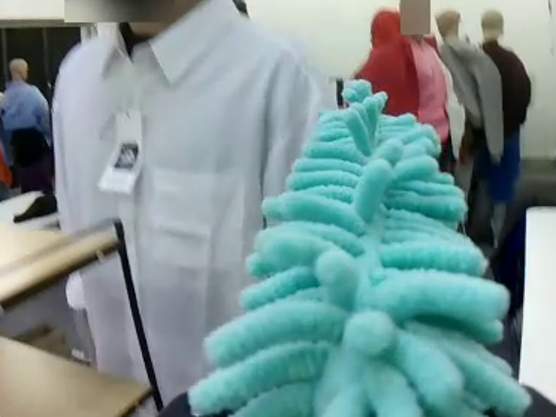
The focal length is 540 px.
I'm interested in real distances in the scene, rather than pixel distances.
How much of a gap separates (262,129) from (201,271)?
0.664ft

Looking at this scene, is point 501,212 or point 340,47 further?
point 340,47

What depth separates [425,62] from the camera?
2.27 meters

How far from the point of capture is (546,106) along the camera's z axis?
5004 millimetres

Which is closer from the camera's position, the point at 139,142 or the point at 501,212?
the point at 139,142

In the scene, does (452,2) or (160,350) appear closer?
(160,350)

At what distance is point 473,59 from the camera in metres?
2.91

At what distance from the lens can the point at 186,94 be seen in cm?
68.2

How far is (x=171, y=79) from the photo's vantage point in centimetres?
68.1

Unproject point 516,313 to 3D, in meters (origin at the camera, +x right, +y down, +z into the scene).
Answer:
(1.118, 0.509, 2.351)

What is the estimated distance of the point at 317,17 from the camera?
572.4cm

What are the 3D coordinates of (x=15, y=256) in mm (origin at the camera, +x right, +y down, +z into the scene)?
(-262, 49, 493)

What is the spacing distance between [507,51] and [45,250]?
312.3cm

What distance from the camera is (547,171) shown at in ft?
16.95

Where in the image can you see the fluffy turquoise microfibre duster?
[365, 357]

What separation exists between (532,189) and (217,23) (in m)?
1.99

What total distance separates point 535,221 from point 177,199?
1172mm

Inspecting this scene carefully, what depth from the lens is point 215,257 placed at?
70.8 cm
